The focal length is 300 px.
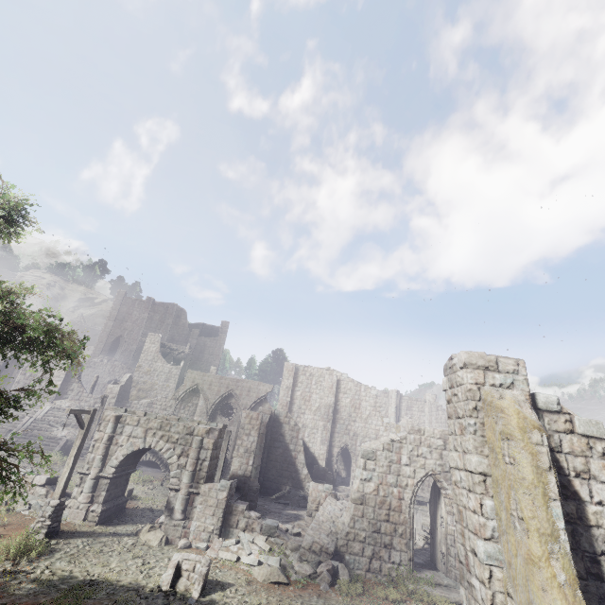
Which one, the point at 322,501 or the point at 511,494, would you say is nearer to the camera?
the point at 511,494

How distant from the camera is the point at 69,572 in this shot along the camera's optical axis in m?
9.95

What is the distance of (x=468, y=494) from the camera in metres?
6.34

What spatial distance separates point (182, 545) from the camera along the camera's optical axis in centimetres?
1312

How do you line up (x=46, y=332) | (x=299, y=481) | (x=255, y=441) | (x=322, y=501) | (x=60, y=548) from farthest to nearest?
1. (x=299, y=481)
2. (x=255, y=441)
3. (x=322, y=501)
4. (x=60, y=548)
5. (x=46, y=332)

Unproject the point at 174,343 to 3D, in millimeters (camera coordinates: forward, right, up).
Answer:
(54938, -23263, -7468)

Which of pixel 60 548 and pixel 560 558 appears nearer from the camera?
pixel 560 558

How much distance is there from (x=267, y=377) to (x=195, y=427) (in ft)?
192

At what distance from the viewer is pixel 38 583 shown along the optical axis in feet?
29.4

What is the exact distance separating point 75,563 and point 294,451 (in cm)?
1550

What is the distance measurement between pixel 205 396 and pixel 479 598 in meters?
33.0

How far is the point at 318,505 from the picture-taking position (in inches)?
693

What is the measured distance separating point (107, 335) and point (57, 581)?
50.2 m

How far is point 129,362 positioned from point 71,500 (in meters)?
41.7

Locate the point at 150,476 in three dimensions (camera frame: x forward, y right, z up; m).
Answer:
(23.66, -11.87, -13.64)

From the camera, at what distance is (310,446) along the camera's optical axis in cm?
3300

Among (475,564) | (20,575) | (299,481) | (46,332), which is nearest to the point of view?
(46,332)

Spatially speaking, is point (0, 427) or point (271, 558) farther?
point (0, 427)

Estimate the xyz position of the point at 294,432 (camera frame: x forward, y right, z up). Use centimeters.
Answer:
(2448, -65, -1052)

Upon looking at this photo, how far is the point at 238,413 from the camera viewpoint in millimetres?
34688

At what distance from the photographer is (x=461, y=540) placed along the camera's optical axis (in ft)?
21.2

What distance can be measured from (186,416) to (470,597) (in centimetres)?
3340

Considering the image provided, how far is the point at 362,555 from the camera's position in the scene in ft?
43.1
